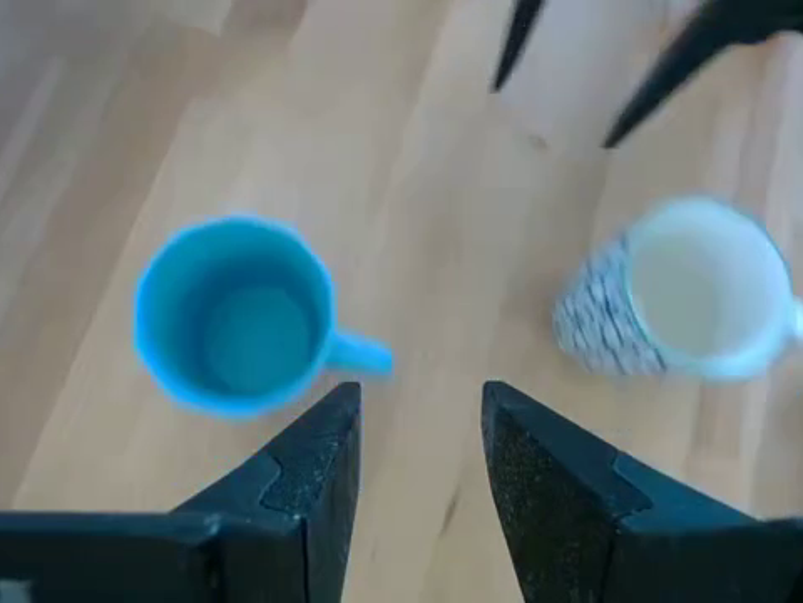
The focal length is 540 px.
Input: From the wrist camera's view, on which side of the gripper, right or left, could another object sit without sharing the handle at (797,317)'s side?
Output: Left
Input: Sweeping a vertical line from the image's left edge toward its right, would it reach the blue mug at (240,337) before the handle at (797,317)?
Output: Yes
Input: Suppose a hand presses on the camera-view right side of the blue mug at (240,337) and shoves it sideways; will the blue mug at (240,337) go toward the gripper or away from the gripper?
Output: Away from the gripper
